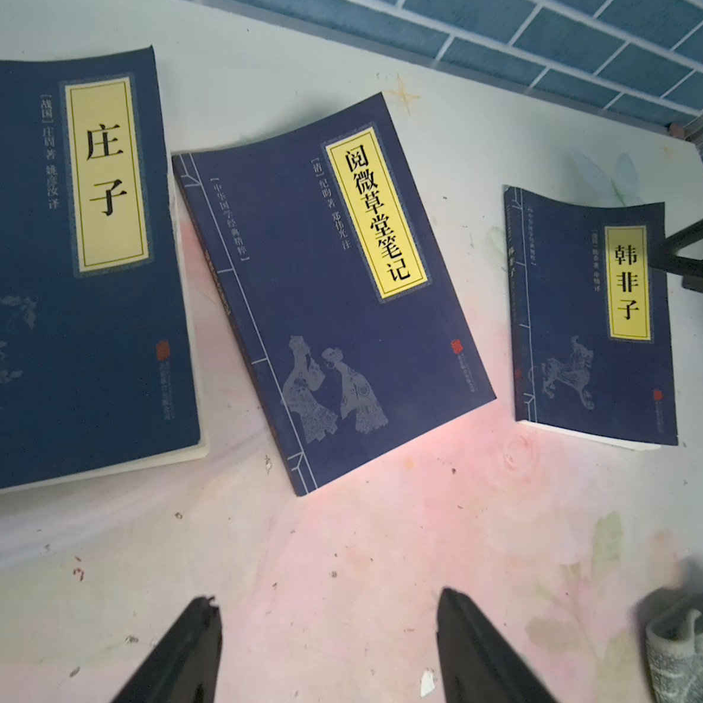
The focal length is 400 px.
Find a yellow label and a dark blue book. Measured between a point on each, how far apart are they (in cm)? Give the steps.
Yellow label: pixel (359, 166), depth ≈ 23.1 cm
Dark blue book: pixel (592, 354), depth ≈ 29.7 cm
Difference across the image ≈ 20.4 cm
Depth difference = 29.7 − 23.1 = 6.6 cm
Distance = √(difference across the image² + depth difference²) = √(20.4² + 6.6²) = 21.4 cm
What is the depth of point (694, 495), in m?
0.325
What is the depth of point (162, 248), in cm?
16.8
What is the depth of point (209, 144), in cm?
23.0
